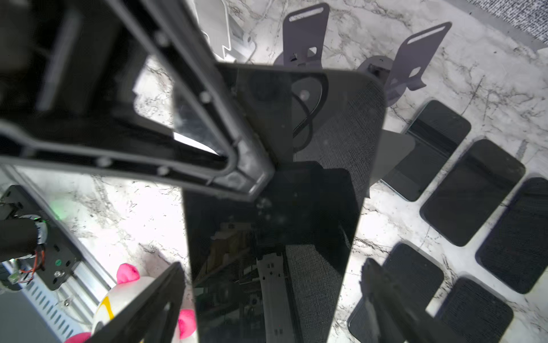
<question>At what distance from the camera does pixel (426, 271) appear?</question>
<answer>Maybe 0.276 metres.</answer>
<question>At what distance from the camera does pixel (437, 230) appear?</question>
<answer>Maybe 0.281 metres.</answer>
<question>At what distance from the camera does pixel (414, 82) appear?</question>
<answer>Maybe 0.273 metres.</answer>
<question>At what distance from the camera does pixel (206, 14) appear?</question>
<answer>Maybe 0.270 metres.</answer>
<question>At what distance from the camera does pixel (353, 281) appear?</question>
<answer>Maybe 0.291 metres.</answer>
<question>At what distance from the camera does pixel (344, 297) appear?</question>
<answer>Maybe 0.291 metres.</answer>
